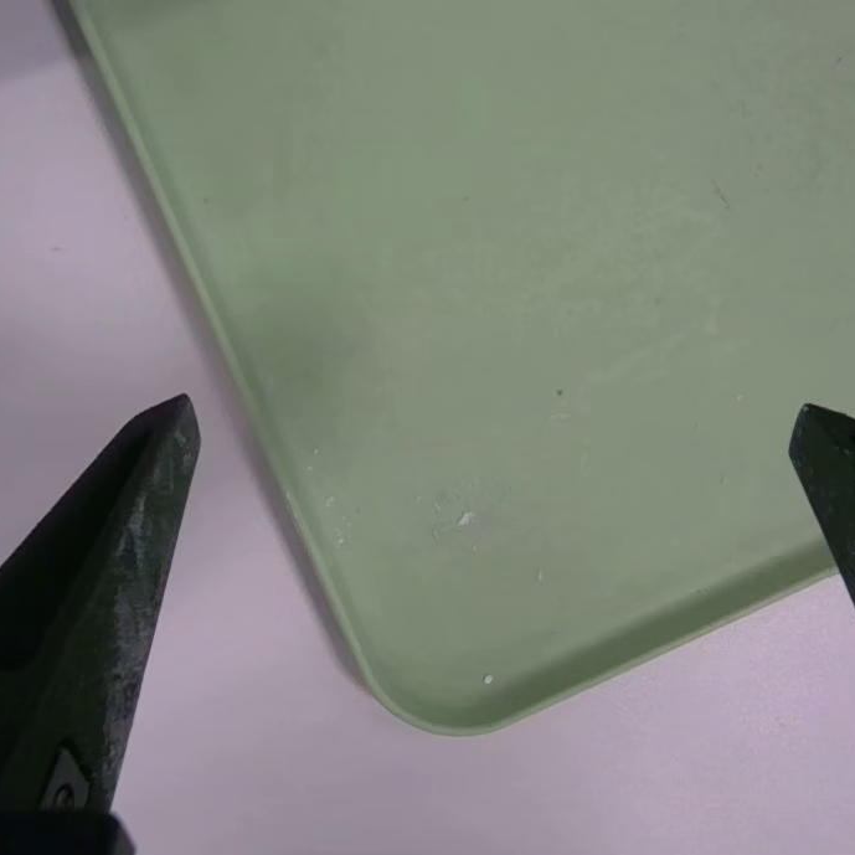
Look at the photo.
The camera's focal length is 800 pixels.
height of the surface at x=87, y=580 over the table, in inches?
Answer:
6.1
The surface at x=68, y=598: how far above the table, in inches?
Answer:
6.2
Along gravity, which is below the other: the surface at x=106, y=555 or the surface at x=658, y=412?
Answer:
surface at x=658, y=412
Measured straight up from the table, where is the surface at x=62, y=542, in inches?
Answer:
5.8
